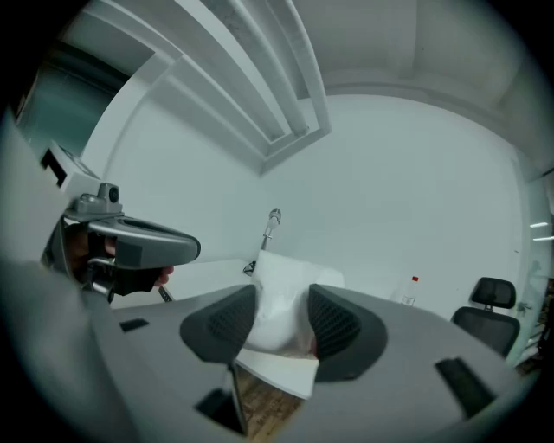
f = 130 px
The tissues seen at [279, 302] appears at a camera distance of 106 mm.
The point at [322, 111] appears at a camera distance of 690 mm.
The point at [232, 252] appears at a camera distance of 935 mm.
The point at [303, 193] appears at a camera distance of 875 mm.
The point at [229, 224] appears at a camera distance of 884 mm.
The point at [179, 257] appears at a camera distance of 100 mm.
